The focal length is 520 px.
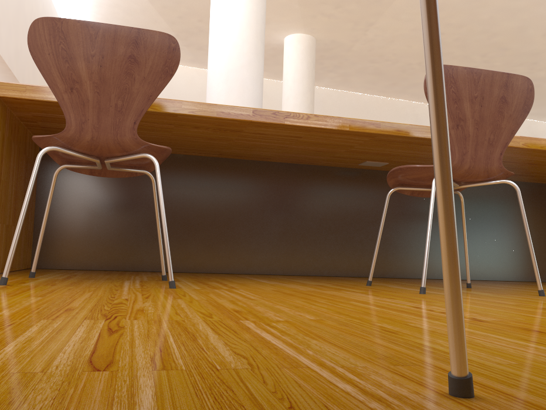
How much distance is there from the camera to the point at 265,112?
6.01 ft

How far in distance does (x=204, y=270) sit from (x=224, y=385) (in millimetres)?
2101

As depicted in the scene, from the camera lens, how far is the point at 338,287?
170 centimetres

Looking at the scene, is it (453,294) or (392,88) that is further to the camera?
(392,88)

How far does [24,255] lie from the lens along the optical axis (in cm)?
212

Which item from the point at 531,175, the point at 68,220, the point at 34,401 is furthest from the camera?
the point at 531,175

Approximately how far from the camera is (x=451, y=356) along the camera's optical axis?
1.21 ft

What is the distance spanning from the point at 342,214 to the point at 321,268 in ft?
0.98

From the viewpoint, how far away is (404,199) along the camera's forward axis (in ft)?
9.02

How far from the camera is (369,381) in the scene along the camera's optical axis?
1.33 ft

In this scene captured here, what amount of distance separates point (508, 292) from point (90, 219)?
1.73 metres

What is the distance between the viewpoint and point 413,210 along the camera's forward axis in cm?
276

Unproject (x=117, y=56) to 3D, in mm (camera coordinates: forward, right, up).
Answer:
(1373, -411, 392)

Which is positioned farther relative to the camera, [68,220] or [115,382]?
[68,220]

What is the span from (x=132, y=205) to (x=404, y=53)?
19.4 feet

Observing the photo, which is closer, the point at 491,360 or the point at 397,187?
the point at 491,360

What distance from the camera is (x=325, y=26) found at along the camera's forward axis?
21.7ft

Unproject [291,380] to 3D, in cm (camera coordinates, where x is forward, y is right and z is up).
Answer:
(40, 1, -13)

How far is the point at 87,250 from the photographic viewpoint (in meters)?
2.33

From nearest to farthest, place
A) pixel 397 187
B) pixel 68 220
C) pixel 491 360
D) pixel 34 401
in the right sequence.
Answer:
pixel 34 401 < pixel 491 360 < pixel 397 187 < pixel 68 220

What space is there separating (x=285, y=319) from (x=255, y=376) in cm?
37

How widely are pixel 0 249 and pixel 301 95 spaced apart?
5401 mm

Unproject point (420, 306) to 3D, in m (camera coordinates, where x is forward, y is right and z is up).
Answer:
(1.09, 0.31, -0.21)
